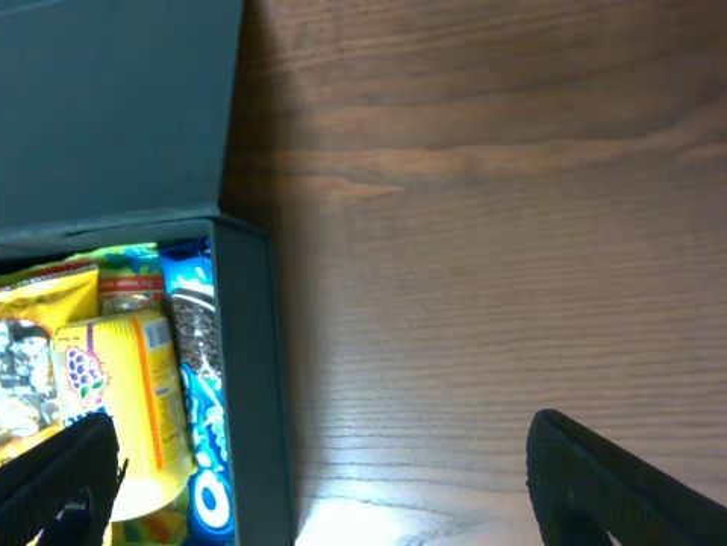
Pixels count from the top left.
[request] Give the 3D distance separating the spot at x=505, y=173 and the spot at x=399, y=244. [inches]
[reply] They're about 2.7in apart.
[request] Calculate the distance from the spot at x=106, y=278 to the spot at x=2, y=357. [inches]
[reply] My estimate is 2.5in.
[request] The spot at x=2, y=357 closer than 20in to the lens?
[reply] Yes.
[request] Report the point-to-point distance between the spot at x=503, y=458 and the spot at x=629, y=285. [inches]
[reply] My estimate is 4.4in.
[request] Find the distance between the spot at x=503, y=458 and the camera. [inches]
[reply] The spot at x=503, y=458 sits about 10.6in away.
